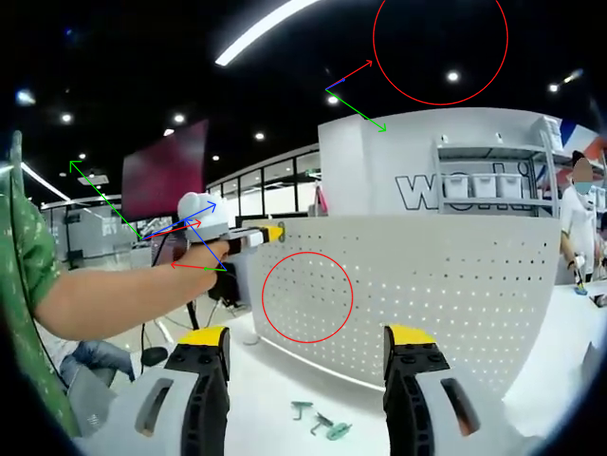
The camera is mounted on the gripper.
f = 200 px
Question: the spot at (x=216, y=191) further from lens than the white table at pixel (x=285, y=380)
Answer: Yes

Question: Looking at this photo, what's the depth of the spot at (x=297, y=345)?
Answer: Approximately 0.466 m

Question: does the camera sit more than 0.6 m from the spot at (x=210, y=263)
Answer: No

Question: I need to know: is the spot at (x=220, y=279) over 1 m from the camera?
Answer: Yes

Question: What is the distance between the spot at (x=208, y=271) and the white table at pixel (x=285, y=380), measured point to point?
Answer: Approximately 0.326 m

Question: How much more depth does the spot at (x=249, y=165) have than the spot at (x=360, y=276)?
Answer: Approximately 4.713 m

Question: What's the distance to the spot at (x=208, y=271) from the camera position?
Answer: Approximately 0.272 m

